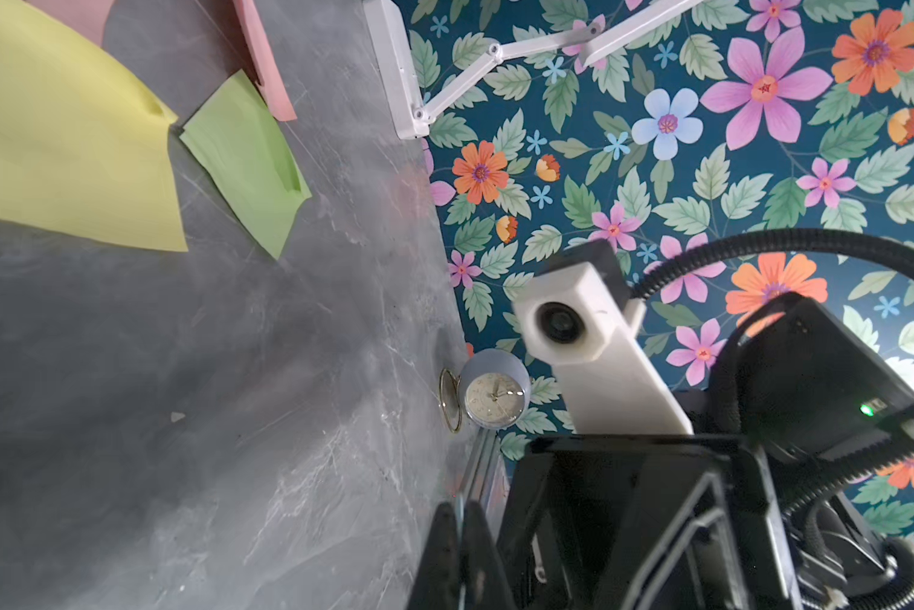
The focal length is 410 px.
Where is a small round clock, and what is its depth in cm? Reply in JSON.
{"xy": [496, 379], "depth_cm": 46.6}
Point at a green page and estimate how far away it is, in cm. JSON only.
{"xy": [234, 140], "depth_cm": 21.8}
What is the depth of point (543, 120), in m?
0.59
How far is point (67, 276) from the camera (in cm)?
13.6
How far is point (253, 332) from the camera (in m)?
0.21
